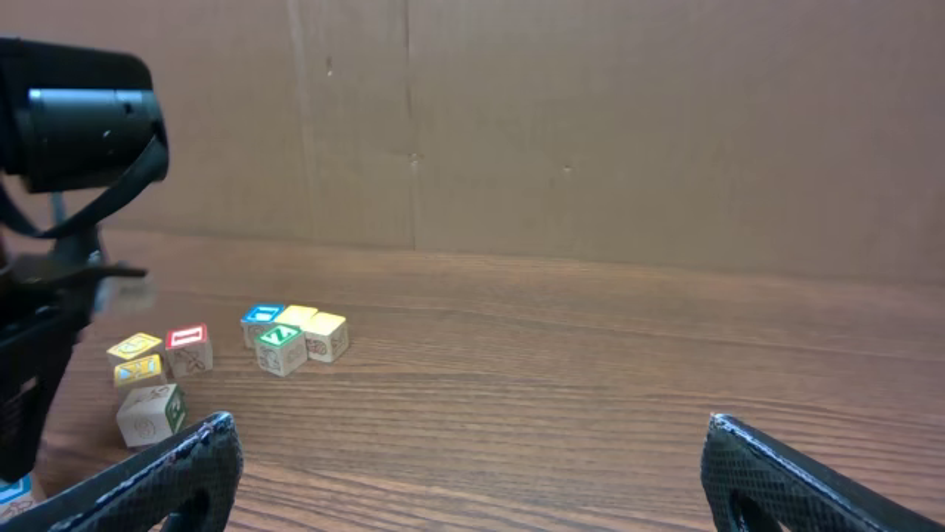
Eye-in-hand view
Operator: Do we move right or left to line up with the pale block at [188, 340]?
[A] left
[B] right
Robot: A
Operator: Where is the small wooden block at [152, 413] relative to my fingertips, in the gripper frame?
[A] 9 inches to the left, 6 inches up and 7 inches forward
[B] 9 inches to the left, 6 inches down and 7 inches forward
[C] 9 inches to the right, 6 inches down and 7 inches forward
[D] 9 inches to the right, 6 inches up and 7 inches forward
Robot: B
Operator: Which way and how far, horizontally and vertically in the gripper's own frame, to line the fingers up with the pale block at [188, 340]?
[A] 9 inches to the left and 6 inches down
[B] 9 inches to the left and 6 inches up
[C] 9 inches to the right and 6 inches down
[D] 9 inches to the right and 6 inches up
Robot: A
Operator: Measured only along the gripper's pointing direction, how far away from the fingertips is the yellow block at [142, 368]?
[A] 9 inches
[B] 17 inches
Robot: A
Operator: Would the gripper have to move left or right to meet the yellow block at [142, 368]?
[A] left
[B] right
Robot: A
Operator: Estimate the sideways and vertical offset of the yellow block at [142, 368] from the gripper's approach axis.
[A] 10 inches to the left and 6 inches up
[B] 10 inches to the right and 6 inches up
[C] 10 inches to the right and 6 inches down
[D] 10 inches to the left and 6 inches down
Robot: D
